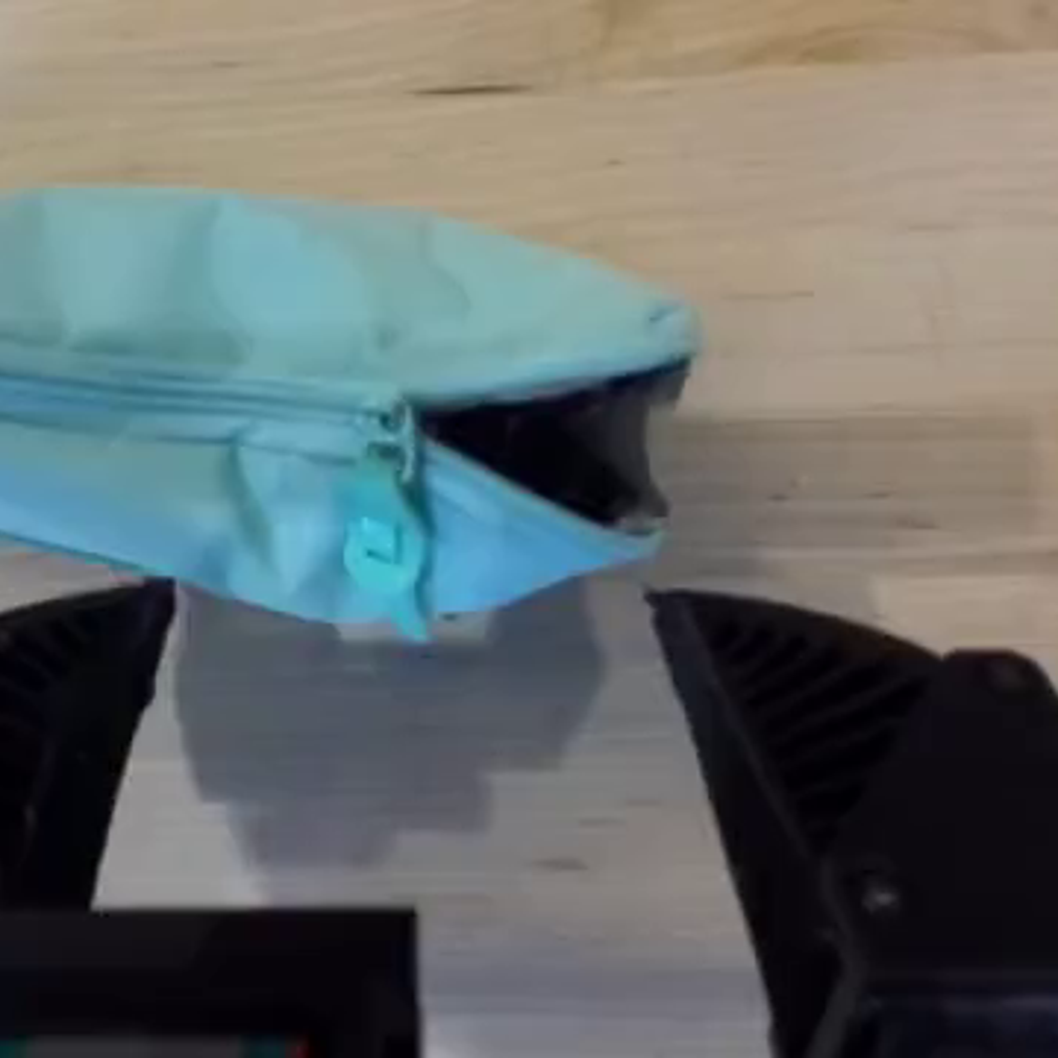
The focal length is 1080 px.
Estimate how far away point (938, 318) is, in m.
0.283
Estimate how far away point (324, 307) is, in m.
0.226
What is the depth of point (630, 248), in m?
0.291
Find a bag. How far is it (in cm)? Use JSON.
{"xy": [283, 401], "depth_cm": 22.3}
